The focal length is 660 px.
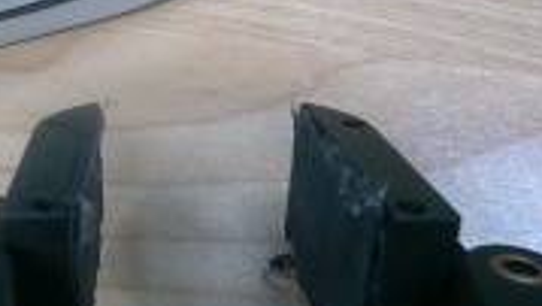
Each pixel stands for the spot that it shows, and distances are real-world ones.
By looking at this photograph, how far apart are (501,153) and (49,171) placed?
81 millimetres

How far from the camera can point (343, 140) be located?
8.7 centimetres

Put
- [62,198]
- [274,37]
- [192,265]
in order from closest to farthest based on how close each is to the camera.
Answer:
[62,198] → [192,265] → [274,37]

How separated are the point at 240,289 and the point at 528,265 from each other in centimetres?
4.9

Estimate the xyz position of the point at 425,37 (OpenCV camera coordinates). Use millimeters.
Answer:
(29, -23, 137)

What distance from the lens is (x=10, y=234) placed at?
68mm

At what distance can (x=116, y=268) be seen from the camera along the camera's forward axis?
0.371 ft

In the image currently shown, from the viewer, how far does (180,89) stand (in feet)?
0.429

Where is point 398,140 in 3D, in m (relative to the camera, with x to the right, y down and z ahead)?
(0.022, -0.002, 0.126)

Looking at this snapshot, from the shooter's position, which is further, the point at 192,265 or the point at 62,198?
the point at 192,265

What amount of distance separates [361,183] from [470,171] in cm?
5.2

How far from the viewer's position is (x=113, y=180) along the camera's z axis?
4.77 inches

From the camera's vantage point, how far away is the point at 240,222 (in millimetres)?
118

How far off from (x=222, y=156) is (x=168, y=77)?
0.84 inches

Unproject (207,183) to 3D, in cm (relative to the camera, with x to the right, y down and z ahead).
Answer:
(-1.2, 0.5, 12.1)

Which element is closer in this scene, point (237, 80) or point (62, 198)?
point (62, 198)

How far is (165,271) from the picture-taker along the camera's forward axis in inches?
4.44

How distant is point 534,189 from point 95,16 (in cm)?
8.7

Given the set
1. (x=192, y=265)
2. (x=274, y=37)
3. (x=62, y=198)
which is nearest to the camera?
(x=62, y=198)

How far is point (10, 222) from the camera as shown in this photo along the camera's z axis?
0.068 metres

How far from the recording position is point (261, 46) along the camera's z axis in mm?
136
